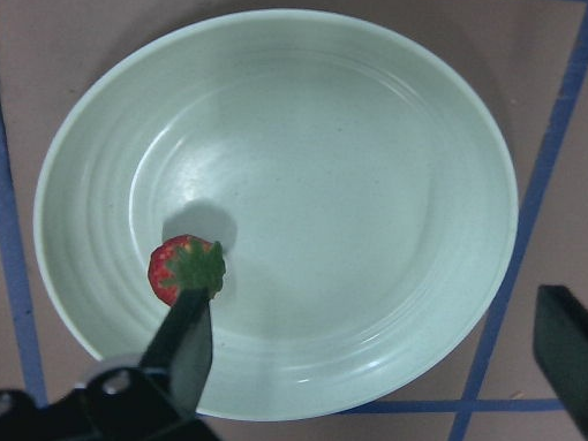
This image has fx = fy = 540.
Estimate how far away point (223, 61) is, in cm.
19.8
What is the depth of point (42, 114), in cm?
21.4
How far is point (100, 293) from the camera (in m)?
0.23
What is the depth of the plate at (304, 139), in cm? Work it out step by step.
Actual size ≈ 19.2 cm
Opposite edges: (75, 106), (480, 317)
Size in pixels = sqrt((480 - 75)^2 + (317 - 106)^2) = 457 px
Distance = focal length * actual size / size in pixels = 540 * 19.2 / 457 = 22.7 cm
